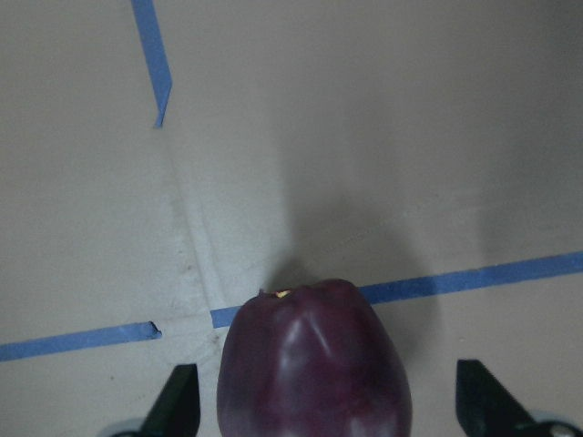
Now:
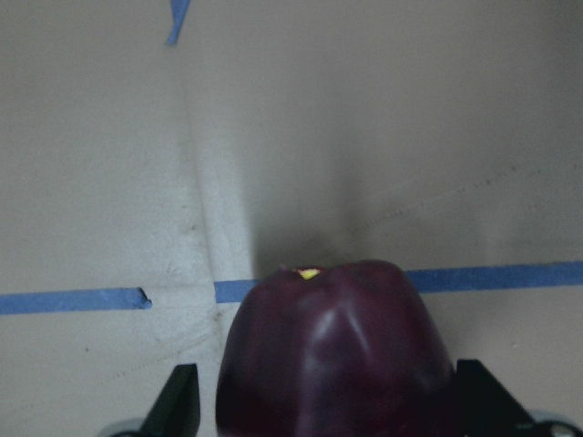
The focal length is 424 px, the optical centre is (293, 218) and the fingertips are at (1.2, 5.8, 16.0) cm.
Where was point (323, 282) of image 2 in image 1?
[292, 299]
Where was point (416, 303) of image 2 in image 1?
[366, 309]
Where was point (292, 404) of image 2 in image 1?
[271, 396]
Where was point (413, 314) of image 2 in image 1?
[363, 318]
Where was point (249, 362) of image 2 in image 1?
[238, 368]
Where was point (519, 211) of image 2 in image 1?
[447, 229]
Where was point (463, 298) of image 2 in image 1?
[414, 303]
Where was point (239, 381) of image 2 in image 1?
[231, 384]
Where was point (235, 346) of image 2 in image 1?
[227, 356]
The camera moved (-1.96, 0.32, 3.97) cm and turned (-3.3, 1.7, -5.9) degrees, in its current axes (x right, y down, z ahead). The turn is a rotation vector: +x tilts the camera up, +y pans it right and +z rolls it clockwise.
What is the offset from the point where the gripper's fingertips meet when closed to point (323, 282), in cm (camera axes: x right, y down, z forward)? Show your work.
In image 1: (292, 299)
Lens distortion: small
With the camera's turn undone = (292, 299) rotated by (3.3, -1.7, 5.9) degrees = (272, 273)
Disparity in x = 272 − 323 = -51 px
Pixels from centre = 272 − 293 = -21 px
Depth = (focal length × move right − pixels from centre × move ahead) / disparity = (424 × (-1.96) − (-21) × 3.97) / (-51) = (-831.04 − (-83.37)) / (-51) = -747.67 / (-51) = 14.7 cm
Right of the camera = (x − centre x) × depth / focal length = (323 − 293) × 14.7 / 424 = 1.0 cm
Down from the camera = (y − centre y) × depth / focal length = (282 − 218) × 14.7 / 424 = 2.2 cm
From the fingertips = (right, down, depth) − fingertips = (1.0, 2.2, 14.7) − (1.2, 5.8, 16.0) = (-0.2, -3.6, -1.3) cm
Between the fingers? no
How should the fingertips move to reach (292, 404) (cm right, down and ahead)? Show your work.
In image 1: (271, 396)
Lens distortion: small
With the camera's turn undone = (271, 396) rotated by (3.3, -1.7, 5.9) degrees = (242, 365)
Disparity in x = 242 − 292 = -50 px
Pixels from centre = 242 − 293 = -51 px
Depth = (focal length × move right − pixels from centre × move ahead) / disparity = (424 × (-1.96) − (-51) × 3.97) / (-50) = (-831.04 − (-202.47)) / (-50) = -628.57 / (-50) = 12.6 cm
Right of the camera = (x − centre x) × depth / focal length = (292 − 293) × 12.6 / 424 = 0.0 cm
Down from the camera = (y − centre y) × depth / focal length = (404 − 218) × 12.6 / 424 = 5.5 cm
From the fingertips = (right, down, depth) − fingertips = (0.0, 5.5, 12.6) − (1.2, 5.8, 16.0) = (-1.2, -0.3, -3.4) cm
Between the fingers? maybe
